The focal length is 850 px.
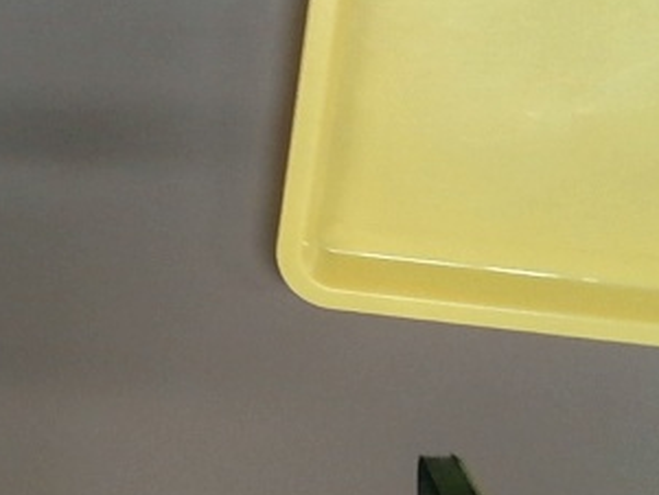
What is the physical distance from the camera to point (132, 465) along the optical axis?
0.591 metres

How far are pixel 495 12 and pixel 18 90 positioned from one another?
10.87 inches

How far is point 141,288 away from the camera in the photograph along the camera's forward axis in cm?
53.3

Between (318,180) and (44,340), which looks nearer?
(318,180)

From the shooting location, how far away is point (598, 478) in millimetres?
612

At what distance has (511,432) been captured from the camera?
593 mm

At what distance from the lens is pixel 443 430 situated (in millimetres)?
590

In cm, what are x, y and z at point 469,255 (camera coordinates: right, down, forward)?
(8.4, 0.3, 53.6)

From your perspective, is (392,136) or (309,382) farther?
(309,382)

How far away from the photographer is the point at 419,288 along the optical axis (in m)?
0.523

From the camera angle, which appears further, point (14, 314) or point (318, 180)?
point (14, 314)

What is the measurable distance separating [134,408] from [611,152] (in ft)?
1.124

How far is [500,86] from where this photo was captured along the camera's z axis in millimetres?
491

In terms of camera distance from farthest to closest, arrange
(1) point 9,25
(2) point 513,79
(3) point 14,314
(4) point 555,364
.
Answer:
(4) point 555,364 → (3) point 14,314 → (2) point 513,79 → (1) point 9,25

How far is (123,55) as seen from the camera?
46.9cm

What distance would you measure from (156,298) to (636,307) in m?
0.293

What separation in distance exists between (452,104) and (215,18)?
144 mm

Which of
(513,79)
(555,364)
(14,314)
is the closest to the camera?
(513,79)

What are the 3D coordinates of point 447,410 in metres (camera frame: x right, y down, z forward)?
(0.076, 0.106, 0.583)

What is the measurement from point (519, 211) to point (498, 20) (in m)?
0.117

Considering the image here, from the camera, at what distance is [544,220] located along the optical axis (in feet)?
1.734

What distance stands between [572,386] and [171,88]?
32.1 cm

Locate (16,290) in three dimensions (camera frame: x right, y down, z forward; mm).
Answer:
(-201, 28, 529)
